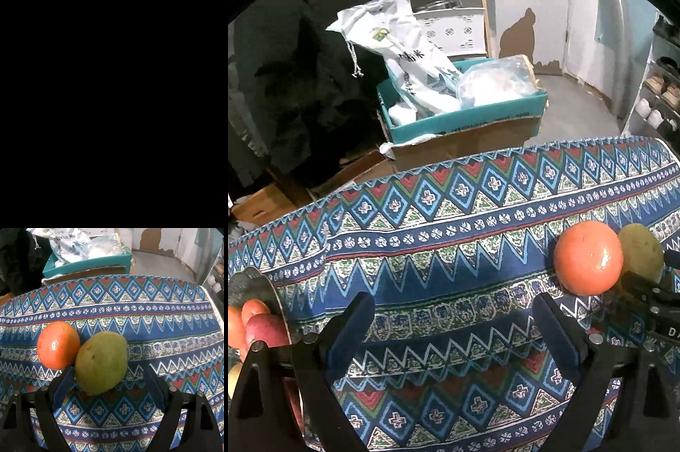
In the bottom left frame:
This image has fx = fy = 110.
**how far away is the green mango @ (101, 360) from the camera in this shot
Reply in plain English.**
9.9 centimeters, roughly.

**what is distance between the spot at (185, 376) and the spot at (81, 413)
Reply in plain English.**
17.5 centimeters

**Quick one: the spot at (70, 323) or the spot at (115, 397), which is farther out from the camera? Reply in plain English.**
Probably the spot at (70, 323).

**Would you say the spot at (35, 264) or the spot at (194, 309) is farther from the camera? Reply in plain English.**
The spot at (35, 264), I'd say.

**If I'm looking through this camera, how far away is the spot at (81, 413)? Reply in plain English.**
Maybe 12.4 centimeters.

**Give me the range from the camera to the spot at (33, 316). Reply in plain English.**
The depth is 18.2 centimeters.

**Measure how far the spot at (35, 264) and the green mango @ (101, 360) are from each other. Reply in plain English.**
Roughly 63.7 centimeters.

